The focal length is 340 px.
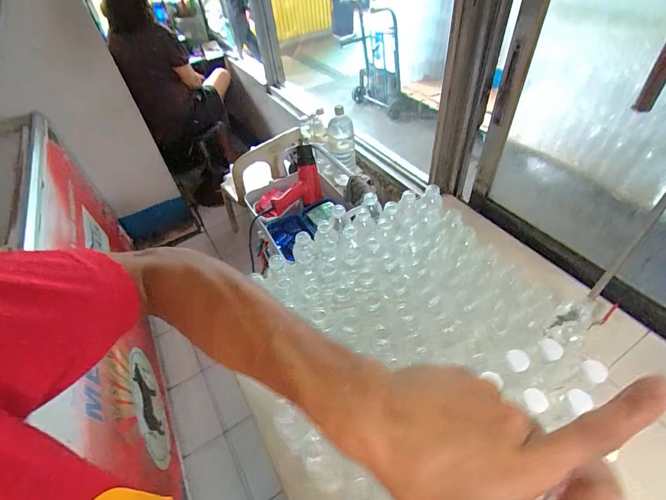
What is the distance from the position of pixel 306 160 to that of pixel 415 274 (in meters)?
0.70

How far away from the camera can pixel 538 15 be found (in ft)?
2.21

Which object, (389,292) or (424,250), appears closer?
(389,292)

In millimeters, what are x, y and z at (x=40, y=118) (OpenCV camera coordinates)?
(-1265, -568, 1475)

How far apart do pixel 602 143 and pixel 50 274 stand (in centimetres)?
270.1

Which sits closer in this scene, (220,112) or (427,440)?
(427,440)

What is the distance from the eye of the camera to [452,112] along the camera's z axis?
3.012 ft

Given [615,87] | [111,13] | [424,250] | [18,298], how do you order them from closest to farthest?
1. [18,298]
2. [424,250]
3. [111,13]
4. [615,87]

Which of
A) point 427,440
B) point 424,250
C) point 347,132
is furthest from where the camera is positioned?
point 347,132

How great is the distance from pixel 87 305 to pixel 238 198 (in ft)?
4.96

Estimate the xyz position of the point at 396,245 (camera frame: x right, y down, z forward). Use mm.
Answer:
(134, -10, 715)

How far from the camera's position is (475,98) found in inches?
34.15

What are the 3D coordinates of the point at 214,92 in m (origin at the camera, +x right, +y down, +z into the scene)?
(-0.728, -0.971, 2.100)

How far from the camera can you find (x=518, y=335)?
1.833 feet

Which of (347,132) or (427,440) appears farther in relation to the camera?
(347,132)

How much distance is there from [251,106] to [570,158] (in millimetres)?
2114

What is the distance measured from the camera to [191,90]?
2.11 m

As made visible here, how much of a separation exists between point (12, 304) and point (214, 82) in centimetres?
216.3

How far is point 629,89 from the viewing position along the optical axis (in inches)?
78.53

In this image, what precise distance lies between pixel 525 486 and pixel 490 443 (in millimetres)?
25

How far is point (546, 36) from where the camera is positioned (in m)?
2.06

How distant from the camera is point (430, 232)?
73.6 centimetres

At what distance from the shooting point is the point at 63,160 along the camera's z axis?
1616 millimetres
